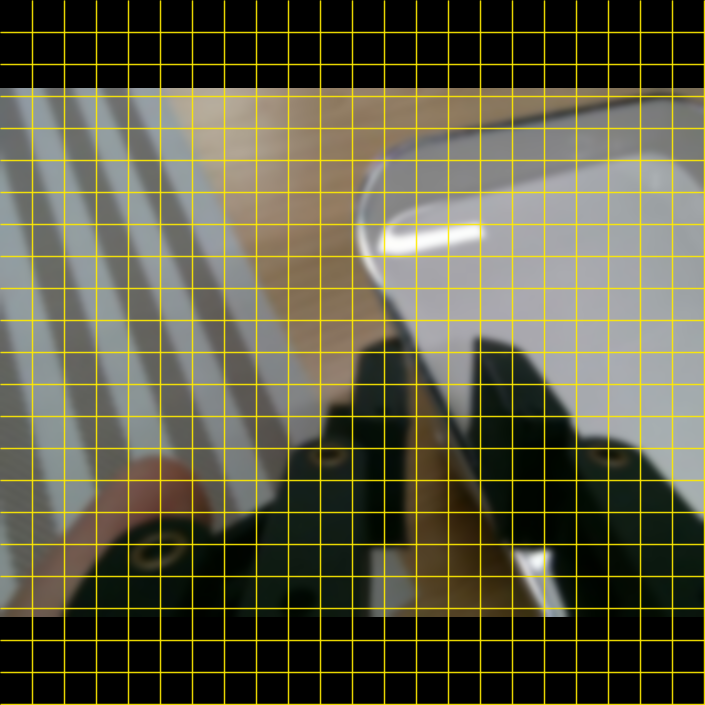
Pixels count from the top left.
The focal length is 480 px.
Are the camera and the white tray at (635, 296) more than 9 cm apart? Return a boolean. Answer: True
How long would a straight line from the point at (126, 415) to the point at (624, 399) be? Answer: Straight line: 15.5 cm.
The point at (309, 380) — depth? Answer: Roughly 17.1 cm.
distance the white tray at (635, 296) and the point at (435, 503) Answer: That's roughly 9.9 cm.
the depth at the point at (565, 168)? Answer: 17.0 cm, roughly.
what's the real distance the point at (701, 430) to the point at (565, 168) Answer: Around 10.2 cm.
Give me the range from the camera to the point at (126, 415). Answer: I'd say 15.6 cm.
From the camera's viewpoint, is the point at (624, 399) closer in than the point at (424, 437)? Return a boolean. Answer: True
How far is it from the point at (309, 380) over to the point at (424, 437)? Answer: 4.5 cm or so.
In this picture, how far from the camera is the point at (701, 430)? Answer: About 13.6 cm from the camera.
